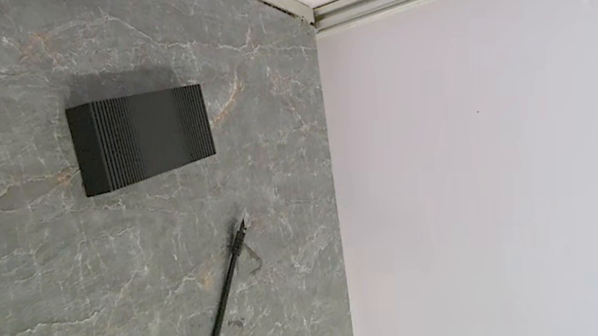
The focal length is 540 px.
Verify: width of the smaller black box at <144, 133> > 3 centimetres?
A: No
B: Yes
Answer: B
